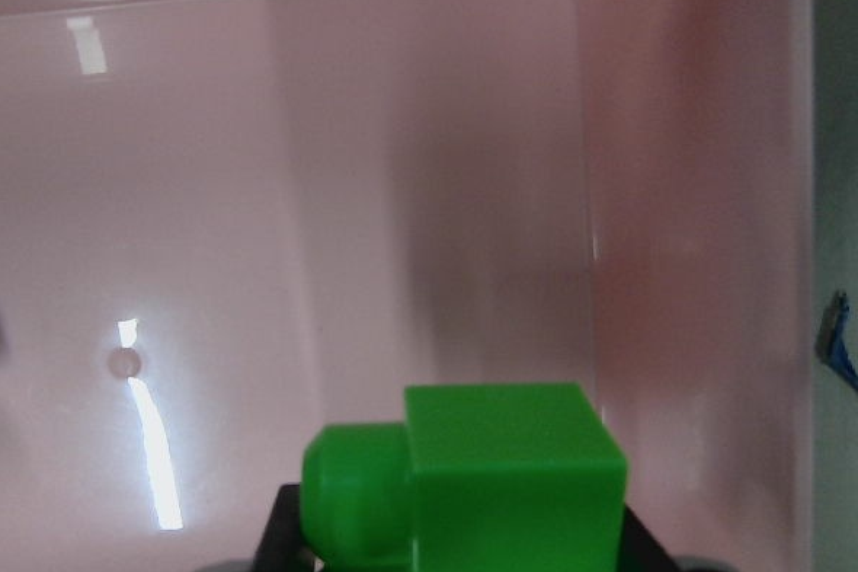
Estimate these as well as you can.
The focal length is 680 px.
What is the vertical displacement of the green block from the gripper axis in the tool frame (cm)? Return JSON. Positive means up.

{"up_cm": 2.2}

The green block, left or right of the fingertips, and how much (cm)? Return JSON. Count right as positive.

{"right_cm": 0.4}

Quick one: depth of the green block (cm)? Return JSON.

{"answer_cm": 11.9}

